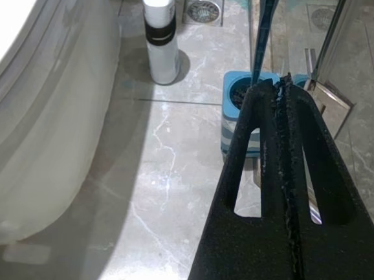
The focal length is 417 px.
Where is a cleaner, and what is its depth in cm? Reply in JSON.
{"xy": [160, 28], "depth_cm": 75.8}
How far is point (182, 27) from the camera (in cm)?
98.7
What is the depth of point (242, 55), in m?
0.96
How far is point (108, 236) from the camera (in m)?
0.71
